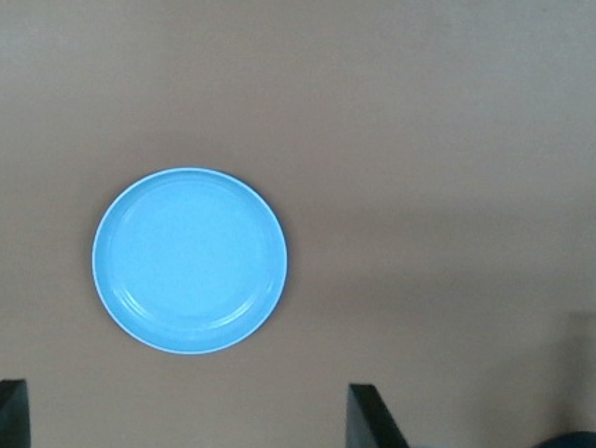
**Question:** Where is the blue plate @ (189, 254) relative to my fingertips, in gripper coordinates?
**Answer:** left by 1.0 inches, down by 1.7 inches and forward by 15.9 inches

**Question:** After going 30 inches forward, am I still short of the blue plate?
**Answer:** no

